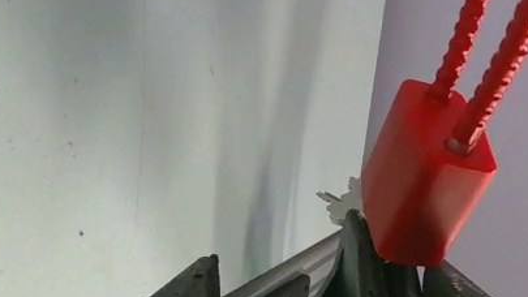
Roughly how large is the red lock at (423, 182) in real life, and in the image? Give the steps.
Actual size ≈ 4.4 cm
Edge pixels: (389, 261), (462, 96)
Size in pixels = √((462 − 389)² + (261 − 96)²) = 180 px
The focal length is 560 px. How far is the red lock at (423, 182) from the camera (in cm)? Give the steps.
Distance from the camera = focal length × actual size ÷ size in pixels = 560 × 4.4 ÷ 180 = 13.7 cm
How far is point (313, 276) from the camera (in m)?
0.662
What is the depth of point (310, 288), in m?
0.647
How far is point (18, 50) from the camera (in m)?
0.273
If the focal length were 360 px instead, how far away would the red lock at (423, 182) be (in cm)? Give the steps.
Distance from the camera = focal length × actual size ÷ size in pixels = 360 × 4.4 ÷ 180 = 8.8 cm
